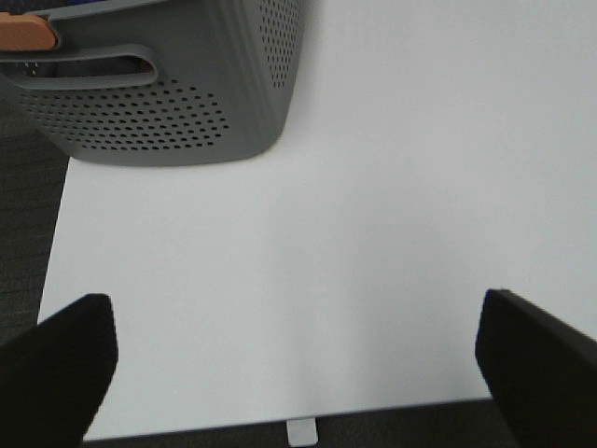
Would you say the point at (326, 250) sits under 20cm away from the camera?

no

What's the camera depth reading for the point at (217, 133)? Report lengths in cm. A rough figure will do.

40cm

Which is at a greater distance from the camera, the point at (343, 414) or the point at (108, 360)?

the point at (343, 414)

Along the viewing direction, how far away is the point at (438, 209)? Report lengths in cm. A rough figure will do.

39cm

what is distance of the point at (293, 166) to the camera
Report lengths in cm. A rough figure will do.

43cm

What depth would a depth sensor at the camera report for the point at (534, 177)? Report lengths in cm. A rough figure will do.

39cm

